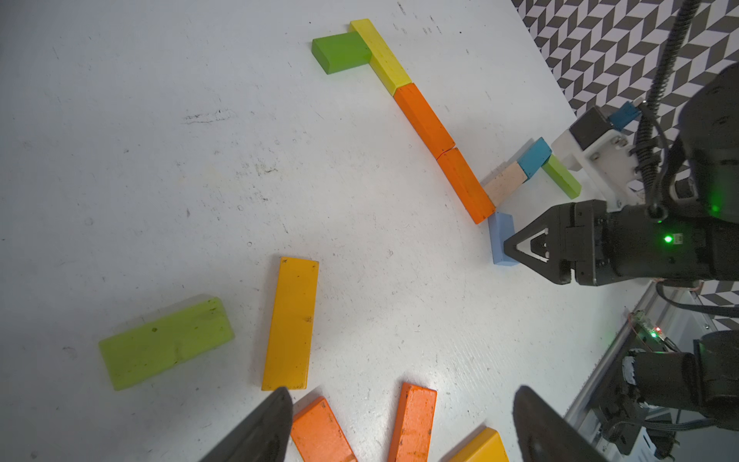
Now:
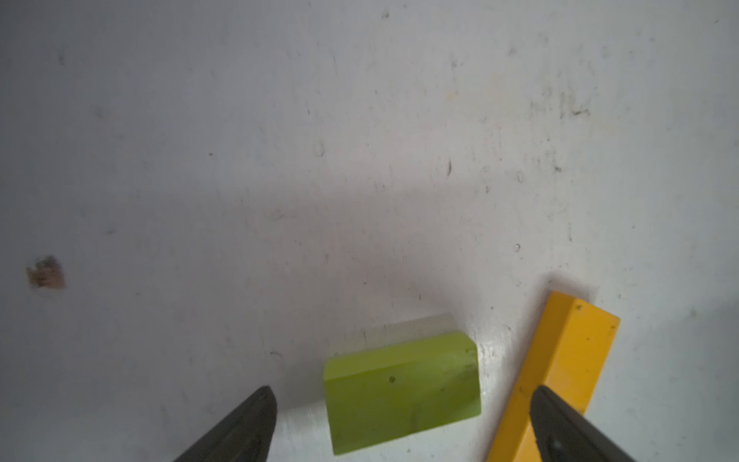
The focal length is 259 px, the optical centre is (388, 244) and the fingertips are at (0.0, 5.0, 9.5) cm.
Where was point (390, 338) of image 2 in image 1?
[164, 315]
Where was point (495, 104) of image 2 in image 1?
[212, 177]
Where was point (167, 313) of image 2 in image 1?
out of view
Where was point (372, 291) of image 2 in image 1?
[144, 290]
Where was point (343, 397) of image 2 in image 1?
[115, 349]
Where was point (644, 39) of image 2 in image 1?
[300, 133]
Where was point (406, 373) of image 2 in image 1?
[165, 323]
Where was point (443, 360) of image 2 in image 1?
[193, 310]
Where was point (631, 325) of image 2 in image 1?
[349, 268]
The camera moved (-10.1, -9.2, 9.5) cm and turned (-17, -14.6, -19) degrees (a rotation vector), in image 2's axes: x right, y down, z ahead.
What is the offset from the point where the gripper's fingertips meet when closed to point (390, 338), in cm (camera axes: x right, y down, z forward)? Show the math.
In image 1: (164, 315)
Lens distortion: small
Corrected for the turn = (164, 315) rotated by (17, 14.6, 19) degrees = (262, 178)
Disparity in y = 178 - 338 = -160 px
Pixels from centre = 178 - 244 = -66 px
Depth = (focal length · move down - pixels from centre · move ahead) / disparity = (259 · (-9.2) - (-66) · 9.5) / (-160) = (-2382.8 - (-627)) / (-160) = -1755.8 / (-160) = 11.0 cm
Right of the camera ≈ 0.1 cm
Down from the camera ≈ 3.7 cm
From the fingertips = (right, down, depth) - fingertips = (0.1, 3.7, 11.0) - (0.0, 5.0, 9.5) = (0.1, -1.3, 1.5) cm
If I closed now, would that point be between the fingertips? no
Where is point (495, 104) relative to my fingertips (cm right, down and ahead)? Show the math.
In image 1: (212, 177)
Lens distortion: small
Corrected for the turn = (212, 177) rotated by (17, 14.6, 19) degrees = (320, 53)
Disparity in x = 320 - 495 = -175 px
Pixels from centre = 320 - 388 = -68 px
Depth = (focal length · move right - pixels from centre · move ahead) / disparity = (259 · (-10.1) - (-68) · 9.5) / (-175) = (-2615.9 - (-646)) / (-175) = -1969.9 / (-175) = 11.3 cm
Right of the camera ≈ 4.6 cm
Down from the camera ≈ -5.8 cm
From the fingertips = (right, down, depth) - fingertips = (4.6, -5.8, 11.3) - (0.0, 5.0, 9.5) = (4.6, -10.8, 1.8) cm
If I closed now, would that point be between the fingertips? no
